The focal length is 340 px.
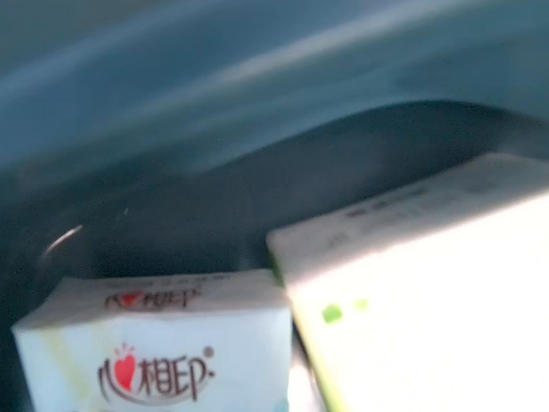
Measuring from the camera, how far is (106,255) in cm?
8.8

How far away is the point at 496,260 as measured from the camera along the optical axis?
7.8 centimetres

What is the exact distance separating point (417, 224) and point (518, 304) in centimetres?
2.3

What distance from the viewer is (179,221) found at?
8.9 cm

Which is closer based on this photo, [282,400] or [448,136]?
[282,400]

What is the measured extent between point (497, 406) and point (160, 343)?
71 millimetres

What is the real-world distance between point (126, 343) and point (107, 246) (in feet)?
0.133

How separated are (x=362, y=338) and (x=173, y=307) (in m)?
0.040

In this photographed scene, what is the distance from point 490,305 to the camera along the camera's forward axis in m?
0.079

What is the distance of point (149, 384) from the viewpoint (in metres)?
0.057

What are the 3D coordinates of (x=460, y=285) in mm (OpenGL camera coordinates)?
(34, -15, -78)

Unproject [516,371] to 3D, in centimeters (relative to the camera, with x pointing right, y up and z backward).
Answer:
(4.7, -3.2, -8.2)

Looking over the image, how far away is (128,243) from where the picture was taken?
8.8 cm

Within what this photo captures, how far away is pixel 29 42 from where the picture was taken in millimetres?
76

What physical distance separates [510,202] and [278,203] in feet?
0.144

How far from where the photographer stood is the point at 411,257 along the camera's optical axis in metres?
0.075

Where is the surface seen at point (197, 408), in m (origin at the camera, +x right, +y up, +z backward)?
(-0.014, -0.035, -0.060)

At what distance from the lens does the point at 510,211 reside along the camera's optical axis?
78mm
